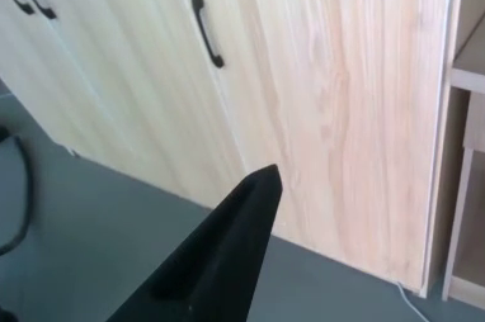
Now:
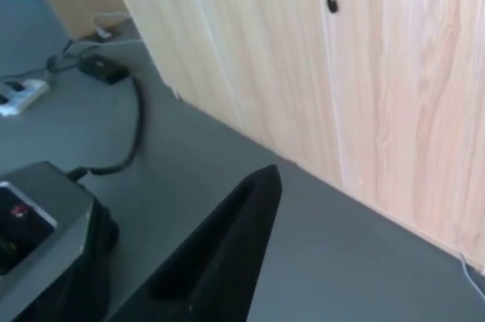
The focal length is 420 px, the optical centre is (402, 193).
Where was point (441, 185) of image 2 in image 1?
[363, 221]
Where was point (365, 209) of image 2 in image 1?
[294, 248]
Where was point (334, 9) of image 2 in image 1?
[220, 64]
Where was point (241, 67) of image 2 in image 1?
[136, 123]
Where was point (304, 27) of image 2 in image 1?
[193, 82]
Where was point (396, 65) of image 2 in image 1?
[295, 114]
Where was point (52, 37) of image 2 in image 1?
out of view
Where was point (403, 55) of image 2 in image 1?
[299, 104]
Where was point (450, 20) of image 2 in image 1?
[338, 71]
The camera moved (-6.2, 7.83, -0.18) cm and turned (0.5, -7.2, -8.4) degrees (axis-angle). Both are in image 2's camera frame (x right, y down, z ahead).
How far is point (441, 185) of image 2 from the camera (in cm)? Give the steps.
In image 1: (363, 221)
Lens distortion: small
Corrected for the turn = (363, 221) rotated by (-0.5, 7.2, 8.4) degrees = (412, 222)
Shift in y = 222 - 185 = 37 px
Pixels from centre = 222 - 193 = 29 px
Depth = (focal length * move down - pixels from centre * move ahead) / shift = (420 * 7.83 - 29 * (-0.18)) / 37 = (3288.6 - (-5.22)) / 37 = 3293.82 / 37 = 89.0 cm
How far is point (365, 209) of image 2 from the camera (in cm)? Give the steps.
In image 1: (294, 248)
Lens distortion: small
Corrected for the turn = (294, 248) rotated by (-0.5, 7.2, 8.4) degrees = (342, 238)
Shift in y = 238 - 209 = 29 px
Pixels from centre = 238 - 193 = 45 px
Depth = (focal length * move down - pixels from centre * move ahead) / shift = (420 * 7.83 - 45 * (-0.18)) / 29 = (3288.6 - (-8.1)) / 29 = 3296.7 / 29 = 113.7 cm
